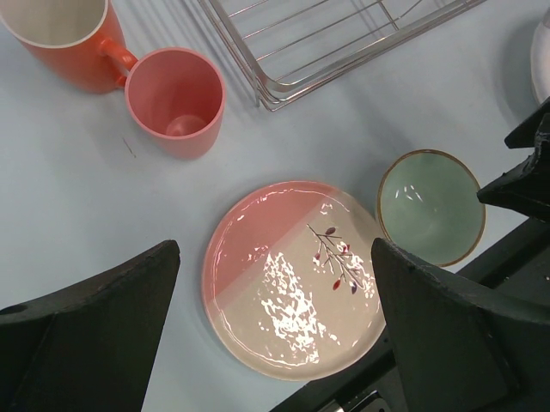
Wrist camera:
<question>Is the cups @ (176,99) less than 8.1 inches out from the lens?</question>
<answer>nope</answer>
<question>Is the spot at pixel (403,360) less than 2.2 inches out from the lens?</question>
<answer>nope</answer>
<question>Is the spot at pixel (471,58) less than 31 inches out from the lens?</question>
<answer>yep</answer>
